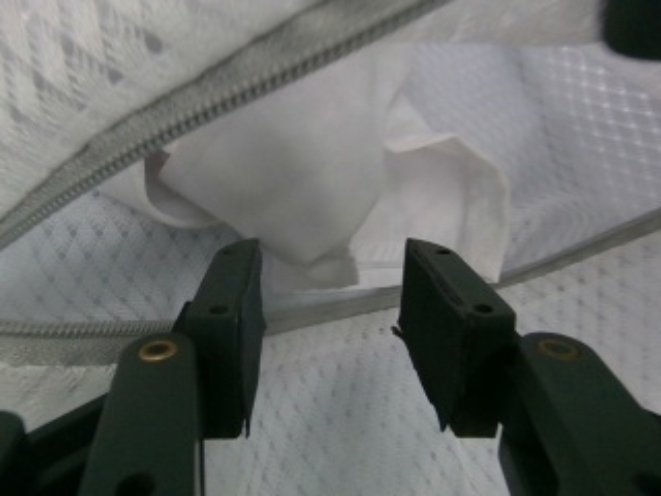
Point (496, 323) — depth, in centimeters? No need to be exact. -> 7 cm
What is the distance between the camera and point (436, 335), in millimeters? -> 83 mm
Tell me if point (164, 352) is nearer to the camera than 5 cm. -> nope
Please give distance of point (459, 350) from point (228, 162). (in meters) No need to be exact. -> 0.07 m
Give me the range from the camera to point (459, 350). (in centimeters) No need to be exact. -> 7 cm
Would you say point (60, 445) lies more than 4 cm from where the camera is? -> yep
